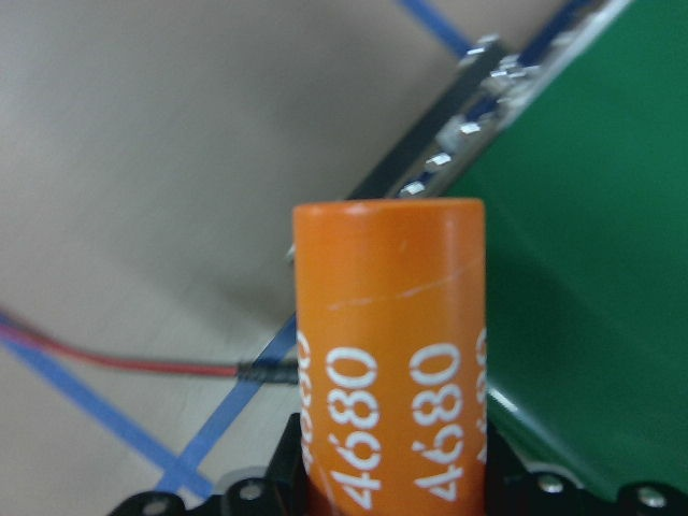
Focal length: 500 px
Measured in 3D, the distance from the surface at [661, 186] to the surface at [4, 245] is 28.5 cm.
Relative to the camera, the surface at [301, 232] sits at a depth of 11.2 cm.
The depth gap between the surface at [661, 186] and the farther surface at [167, 301] is 4.8 cm.
The surface at [92, 324] is at a depth of 23.6 cm.
